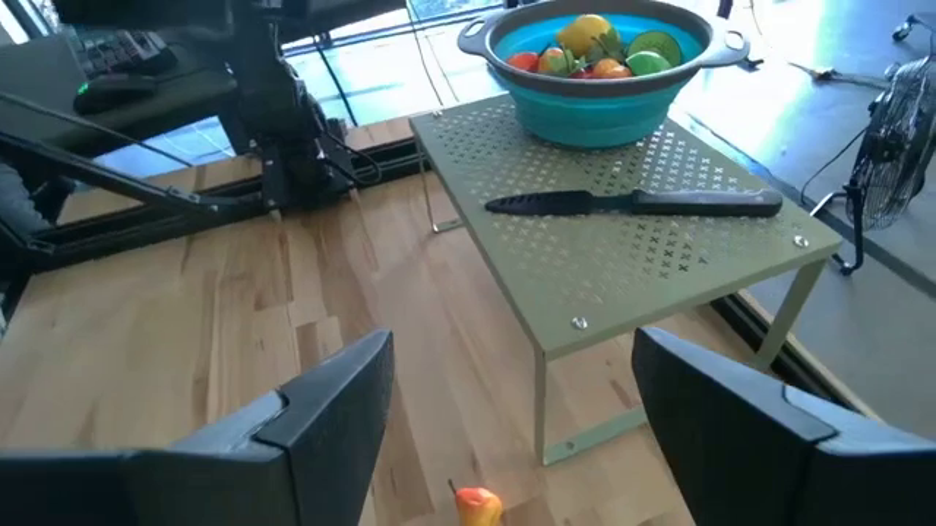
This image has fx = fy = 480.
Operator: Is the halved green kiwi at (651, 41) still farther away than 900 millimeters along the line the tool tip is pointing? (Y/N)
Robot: N
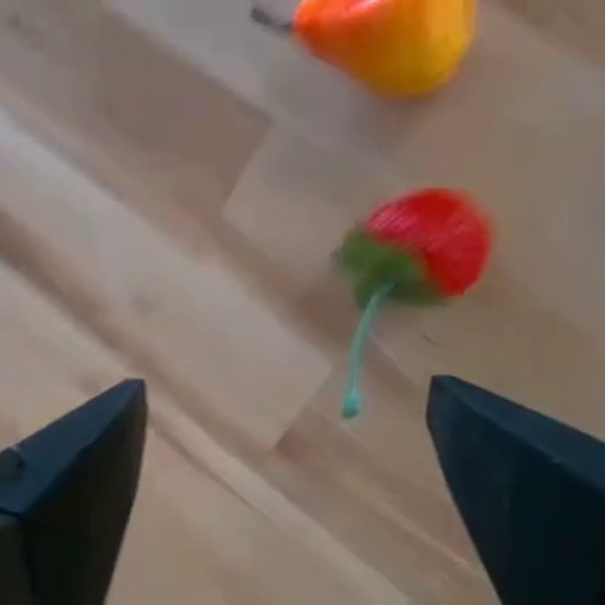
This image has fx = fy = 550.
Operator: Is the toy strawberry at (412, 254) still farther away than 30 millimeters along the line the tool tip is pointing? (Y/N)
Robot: N
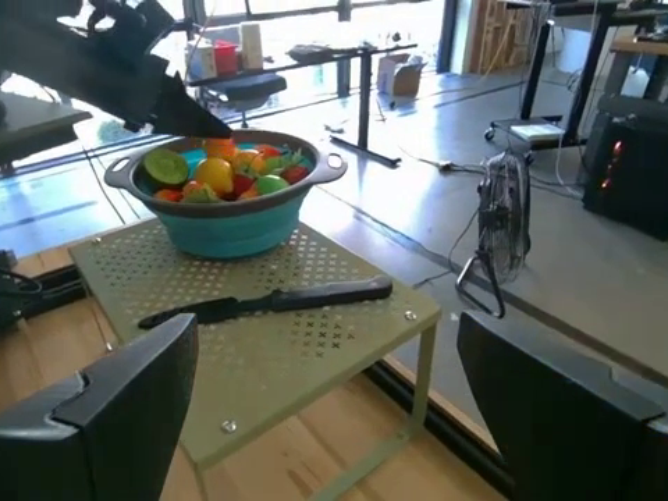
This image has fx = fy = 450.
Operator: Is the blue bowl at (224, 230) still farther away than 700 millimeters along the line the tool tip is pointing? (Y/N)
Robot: N
